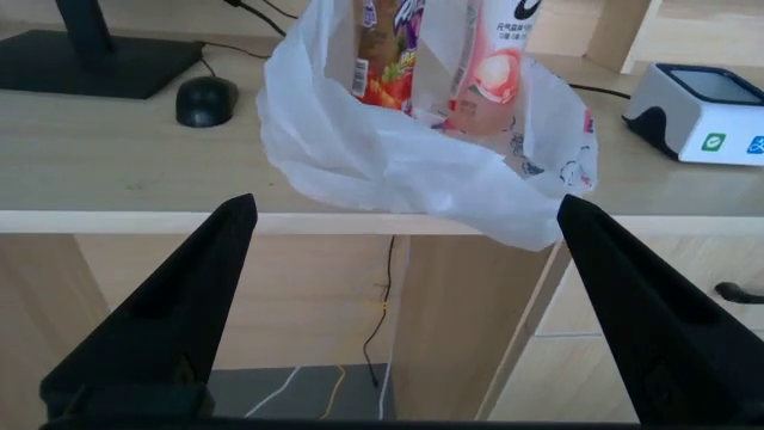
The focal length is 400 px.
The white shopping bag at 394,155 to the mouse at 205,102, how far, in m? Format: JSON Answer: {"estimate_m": 0.264}
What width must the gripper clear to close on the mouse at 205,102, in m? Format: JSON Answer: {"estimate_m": 0.055}
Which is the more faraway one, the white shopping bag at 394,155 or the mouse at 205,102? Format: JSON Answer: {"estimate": "mouse"}
